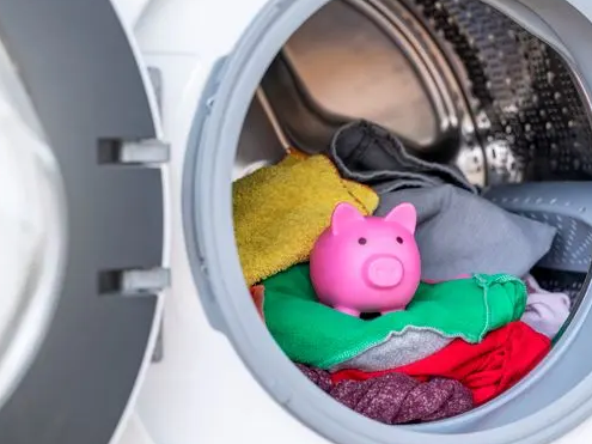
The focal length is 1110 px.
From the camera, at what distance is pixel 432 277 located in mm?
1335

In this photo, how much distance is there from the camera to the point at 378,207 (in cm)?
136

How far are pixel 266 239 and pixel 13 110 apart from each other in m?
0.49

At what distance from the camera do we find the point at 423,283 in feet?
4.28

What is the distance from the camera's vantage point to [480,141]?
1.62 meters

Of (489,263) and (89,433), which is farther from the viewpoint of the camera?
(489,263)

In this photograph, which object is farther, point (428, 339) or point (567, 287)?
point (567, 287)

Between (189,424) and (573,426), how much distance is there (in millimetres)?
367

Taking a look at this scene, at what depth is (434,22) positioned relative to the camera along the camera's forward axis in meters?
1.58

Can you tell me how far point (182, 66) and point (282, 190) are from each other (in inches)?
16.7

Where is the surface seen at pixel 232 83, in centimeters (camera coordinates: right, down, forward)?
(-5, -11, 89)

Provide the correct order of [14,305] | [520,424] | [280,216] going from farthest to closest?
[280,216] → [520,424] → [14,305]

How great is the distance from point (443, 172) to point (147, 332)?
0.71 m

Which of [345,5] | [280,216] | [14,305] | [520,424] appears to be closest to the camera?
[14,305]

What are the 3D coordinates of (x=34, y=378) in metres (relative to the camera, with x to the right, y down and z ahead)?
(-0.19, 0.11, 0.80)

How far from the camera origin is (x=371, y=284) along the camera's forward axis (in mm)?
1147

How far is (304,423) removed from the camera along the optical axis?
0.93 m

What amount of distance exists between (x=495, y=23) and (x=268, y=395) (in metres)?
0.78

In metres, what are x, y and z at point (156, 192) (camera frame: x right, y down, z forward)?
(-0.11, -0.02, 0.84)

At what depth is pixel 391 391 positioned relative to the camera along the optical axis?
1.10 m

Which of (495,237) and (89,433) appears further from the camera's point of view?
(495,237)

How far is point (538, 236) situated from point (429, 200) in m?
0.15

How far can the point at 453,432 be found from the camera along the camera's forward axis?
3.62 feet
